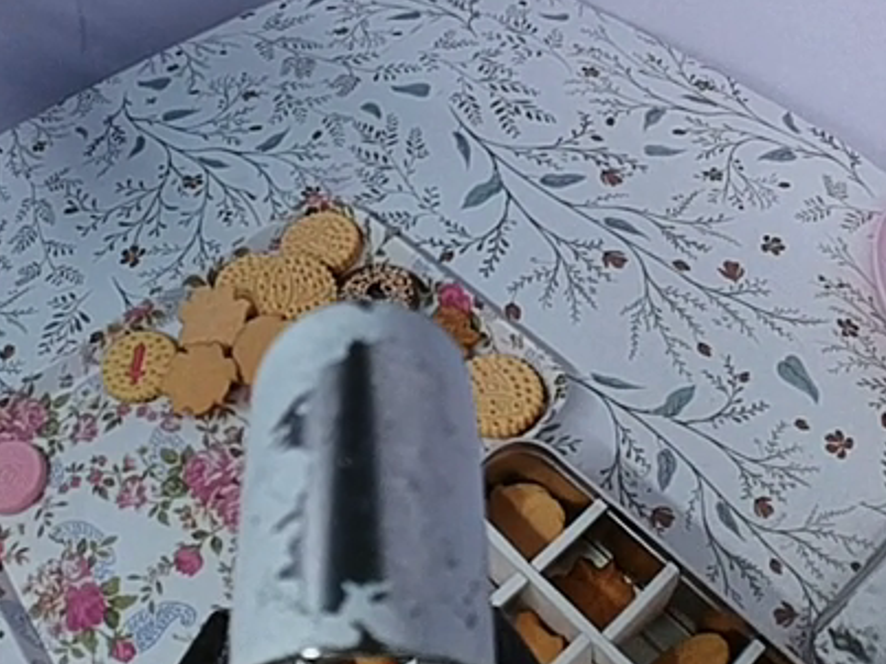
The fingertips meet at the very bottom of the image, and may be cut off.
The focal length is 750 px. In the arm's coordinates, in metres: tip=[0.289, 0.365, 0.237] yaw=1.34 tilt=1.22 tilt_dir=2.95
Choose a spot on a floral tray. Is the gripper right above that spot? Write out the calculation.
Floral tray: pixel (108, 574)
Spot straight below the gripper: (357, 640)
Error right in the picture: about -0.145 m
Error up in the picture: about 0.093 m
Picture right, in the arm's axes = (cos(yaw), sin(yaw)) = (cos(1.34), sin(1.34)) = (0.229, 0.973)
Picture up, in the arm's axes = (-sin(yaw), cos(yaw)) = (-0.973, 0.229)
Move = error right * picture right + error up * picture up = -0.145 * (0.229, 0.973) + 0.093 * (-0.973, 0.229) = (-0.124, -0.120) m
New position = tip + move = (0.289, 0.365) + (-0.124, -0.120) = (0.165, 0.245) m
Length of the move = sqrt((-0.124)^2 + (-0.120)^2) = 0.173 m
Lined up (within 0.02 m)? 0.173 >= 0.02, so no
